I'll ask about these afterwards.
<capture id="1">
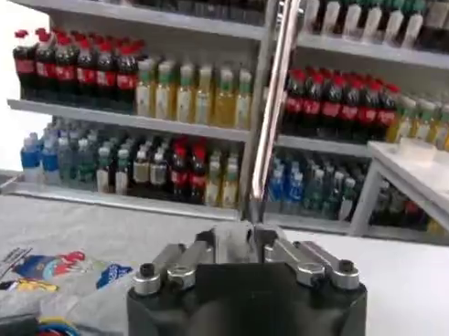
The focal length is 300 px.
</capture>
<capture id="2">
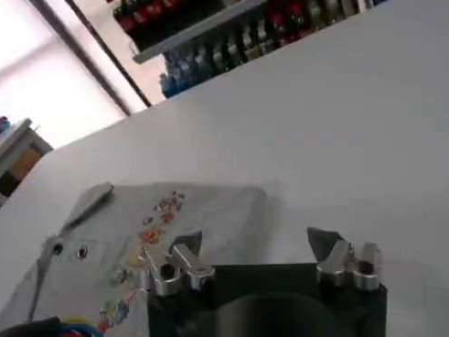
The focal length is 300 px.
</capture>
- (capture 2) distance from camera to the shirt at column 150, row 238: 12.2 in
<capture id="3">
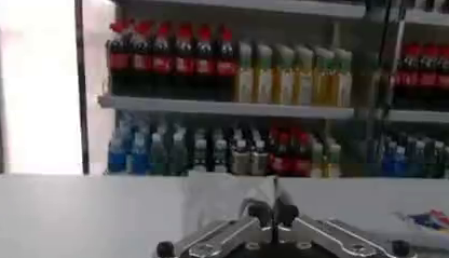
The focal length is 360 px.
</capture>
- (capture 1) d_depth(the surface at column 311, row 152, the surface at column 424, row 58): 12.5 in
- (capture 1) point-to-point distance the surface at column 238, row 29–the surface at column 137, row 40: 19.8 in
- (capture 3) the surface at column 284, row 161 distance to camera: 51.3 in
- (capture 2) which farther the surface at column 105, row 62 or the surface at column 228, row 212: the surface at column 105, row 62
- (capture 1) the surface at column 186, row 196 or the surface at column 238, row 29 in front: the surface at column 238, row 29
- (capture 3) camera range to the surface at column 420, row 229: 15.6 in
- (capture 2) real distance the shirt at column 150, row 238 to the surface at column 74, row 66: 87.7 in
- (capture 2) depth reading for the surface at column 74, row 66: 85.4 in
